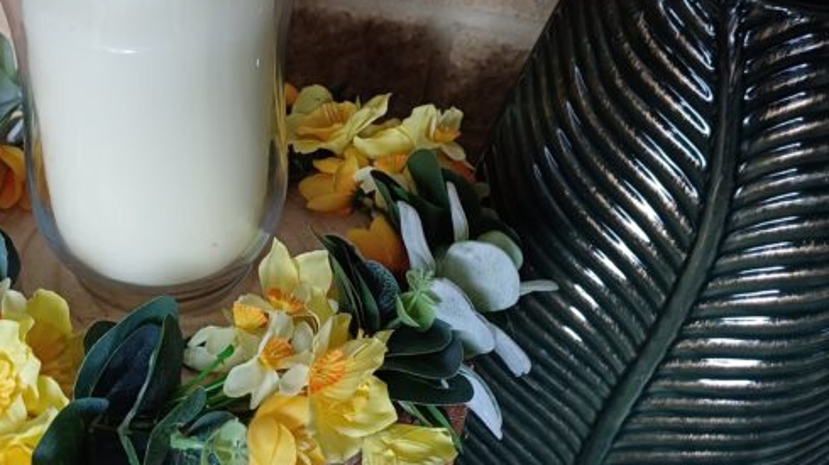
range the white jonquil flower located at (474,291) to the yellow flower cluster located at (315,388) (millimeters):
93
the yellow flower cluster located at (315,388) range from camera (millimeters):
521
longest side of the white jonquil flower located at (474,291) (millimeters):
109
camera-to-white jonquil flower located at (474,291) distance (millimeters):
574
